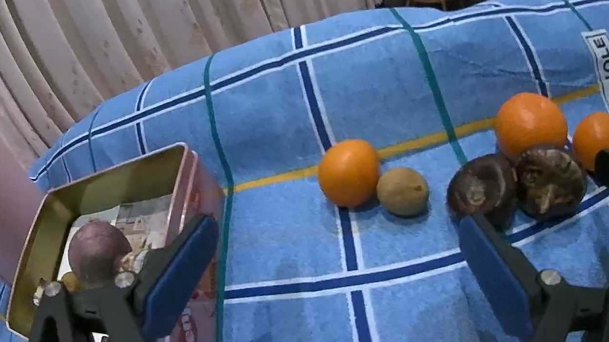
Query: With the photo rotated by one half turn, is the large orange fruit near [350, 169] to the left or right of the smaller orange fruit near [589, 142]?
Result: right
Query: If this photo were rotated 180 degrees, which side of the smaller orange fruit near [589, 142] would the large orange fruit near [350, 169] be on: right or left?
Result: right
Query: To get the dark brown wrinkled fruit near [481, 186] out of the picture by the shortest sideways route, do I slide it right or left?
Result: right
